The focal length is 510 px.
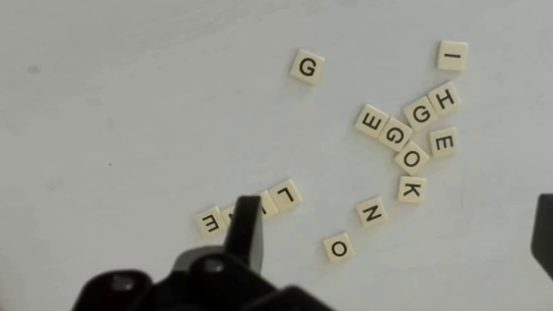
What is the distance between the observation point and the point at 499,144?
0.345m

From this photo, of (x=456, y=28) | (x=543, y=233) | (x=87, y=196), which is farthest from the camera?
(x=87, y=196)

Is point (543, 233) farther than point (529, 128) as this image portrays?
No

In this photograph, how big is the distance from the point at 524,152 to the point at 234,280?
11.77 inches

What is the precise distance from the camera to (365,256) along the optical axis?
368mm

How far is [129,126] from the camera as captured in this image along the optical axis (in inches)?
13.98

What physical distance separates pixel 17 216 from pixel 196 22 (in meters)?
0.189

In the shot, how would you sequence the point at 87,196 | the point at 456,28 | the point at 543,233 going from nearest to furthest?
the point at 543,233, the point at 456,28, the point at 87,196

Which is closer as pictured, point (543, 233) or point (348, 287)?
point (543, 233)

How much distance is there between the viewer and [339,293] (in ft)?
1.235

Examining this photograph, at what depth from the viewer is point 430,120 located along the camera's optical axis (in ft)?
1.116

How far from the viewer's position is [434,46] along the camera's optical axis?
33.2 cm

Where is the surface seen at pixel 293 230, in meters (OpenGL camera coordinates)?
(0.013, -0.054, -0.367)

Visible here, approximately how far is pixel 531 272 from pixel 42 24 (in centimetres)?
38.3

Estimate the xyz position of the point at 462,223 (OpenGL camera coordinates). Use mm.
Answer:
(134, -49, -360)

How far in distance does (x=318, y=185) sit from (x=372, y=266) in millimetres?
75

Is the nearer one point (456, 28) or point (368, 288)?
point (456, 28)

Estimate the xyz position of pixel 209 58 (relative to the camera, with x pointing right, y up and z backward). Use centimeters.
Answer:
(-4.4, 6.4, -34.1)

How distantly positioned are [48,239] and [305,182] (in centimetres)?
19.0

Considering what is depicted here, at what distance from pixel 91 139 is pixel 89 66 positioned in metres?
0.049

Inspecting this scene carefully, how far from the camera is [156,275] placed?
0.381 meters

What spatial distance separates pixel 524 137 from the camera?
1.128 feet

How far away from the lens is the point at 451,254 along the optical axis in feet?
1.199
